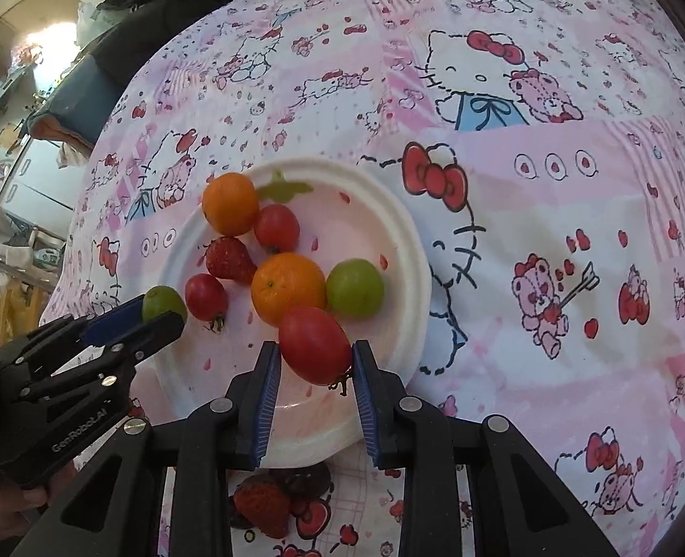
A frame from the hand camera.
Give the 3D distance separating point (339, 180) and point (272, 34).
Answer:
Looks like 317 mm.
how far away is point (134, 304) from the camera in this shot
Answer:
Maybe 159 mm.
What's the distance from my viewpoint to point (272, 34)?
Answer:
Maybe 298 mm.
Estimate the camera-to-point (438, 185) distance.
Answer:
Somewhere near 157 mm.
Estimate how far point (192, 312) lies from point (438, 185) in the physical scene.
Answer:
The distance is about 181 mm.
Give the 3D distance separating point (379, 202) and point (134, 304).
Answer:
Just about 169 mm.
